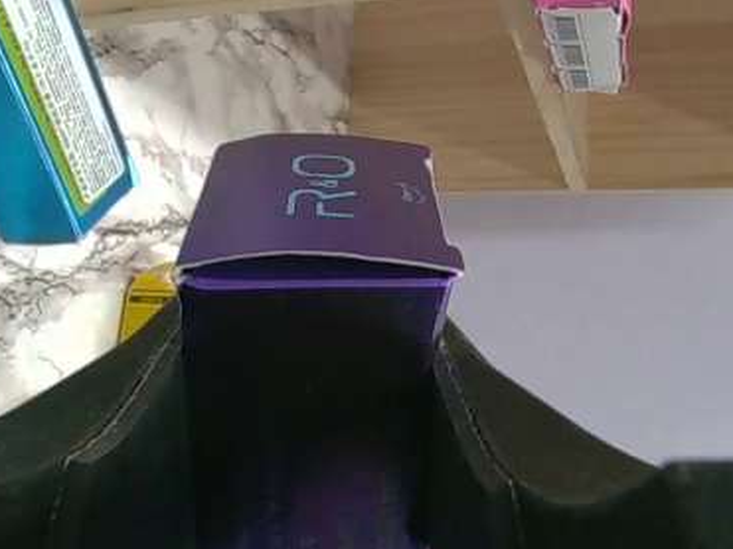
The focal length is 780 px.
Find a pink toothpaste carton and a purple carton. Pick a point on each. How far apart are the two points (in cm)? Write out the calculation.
Pink toothpaste carton: at (583, 16), depth ≈ 29.5 cm
Purple carton: at (321, 267), depth ≈ 10.7 cm
Difference across the image ≈ 12.6 cm
Depth difference = 29.5 − 10.7 = 18.8 cm
Distance = √(difference across the image² + depth difference²) = √(12.6² + 18.8²) = 22.6 cm
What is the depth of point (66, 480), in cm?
7.0
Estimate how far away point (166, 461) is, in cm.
7.9
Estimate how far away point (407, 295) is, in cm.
10.8
